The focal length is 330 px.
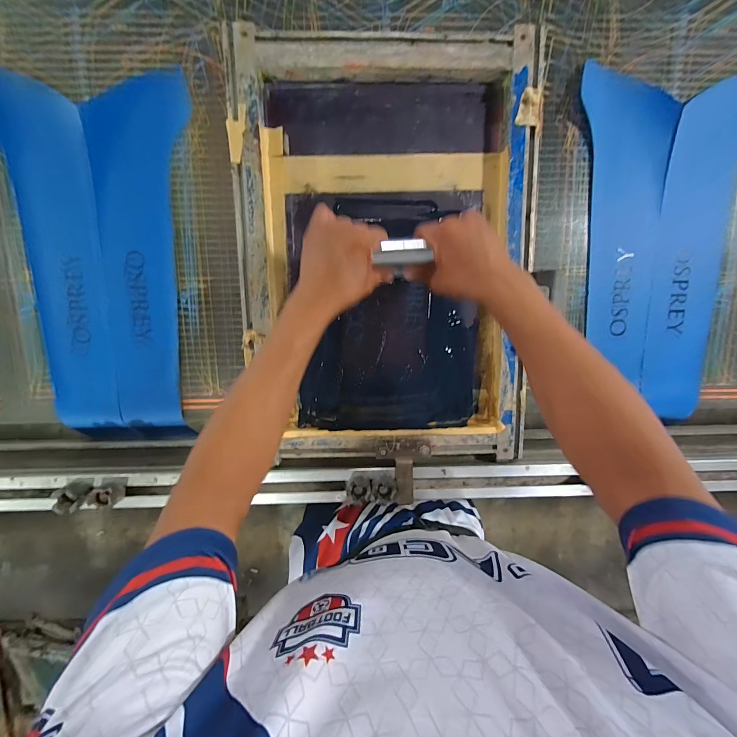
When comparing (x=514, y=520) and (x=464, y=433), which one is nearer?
(x=464, y=433)

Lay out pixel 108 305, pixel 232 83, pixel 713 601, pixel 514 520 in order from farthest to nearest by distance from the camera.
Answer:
pixel 514 520, pixel 108 305, pixel 232 83, pixel 713 601

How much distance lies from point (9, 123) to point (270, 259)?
1.146 ft

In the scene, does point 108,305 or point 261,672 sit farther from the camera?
point 108,305

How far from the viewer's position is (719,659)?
0.552ft

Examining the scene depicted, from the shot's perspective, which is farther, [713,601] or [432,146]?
[432,146]

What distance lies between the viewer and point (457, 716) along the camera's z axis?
0.530 feet

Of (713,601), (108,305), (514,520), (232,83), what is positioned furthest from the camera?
(514,520)

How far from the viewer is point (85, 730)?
0.152 meters

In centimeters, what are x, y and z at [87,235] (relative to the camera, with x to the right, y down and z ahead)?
(-37.4, -17.6, 43.9)

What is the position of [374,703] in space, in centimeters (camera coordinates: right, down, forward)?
(0.3, 17.3, 17.1)

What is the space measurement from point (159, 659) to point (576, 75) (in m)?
0.703

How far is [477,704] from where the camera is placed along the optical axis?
16.7 centimetres

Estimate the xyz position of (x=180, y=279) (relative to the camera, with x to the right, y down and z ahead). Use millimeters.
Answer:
(-258, -122, 454)

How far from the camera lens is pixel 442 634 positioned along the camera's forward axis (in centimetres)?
20.8

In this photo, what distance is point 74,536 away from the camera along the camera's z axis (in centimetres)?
125.0

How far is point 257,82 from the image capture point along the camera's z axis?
0.400m

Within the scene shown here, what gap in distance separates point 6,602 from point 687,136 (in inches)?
93.34

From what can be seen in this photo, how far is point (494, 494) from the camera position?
0.487 m

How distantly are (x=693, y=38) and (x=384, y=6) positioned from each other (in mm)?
405

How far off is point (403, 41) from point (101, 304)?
512mm

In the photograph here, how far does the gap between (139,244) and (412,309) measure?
1.250ft

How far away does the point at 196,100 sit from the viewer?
1.378 ft
